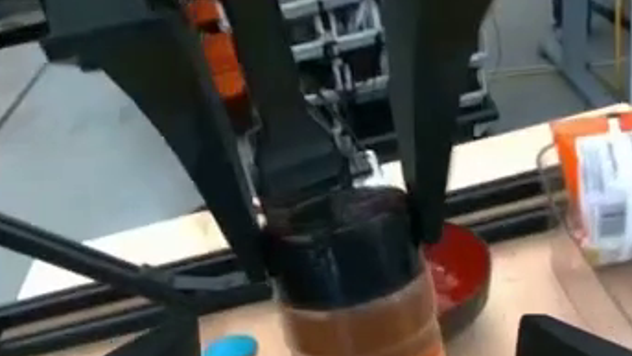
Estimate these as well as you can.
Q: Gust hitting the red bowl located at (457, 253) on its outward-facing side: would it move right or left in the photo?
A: Left.
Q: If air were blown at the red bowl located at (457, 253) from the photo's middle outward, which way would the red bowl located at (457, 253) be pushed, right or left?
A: Right.
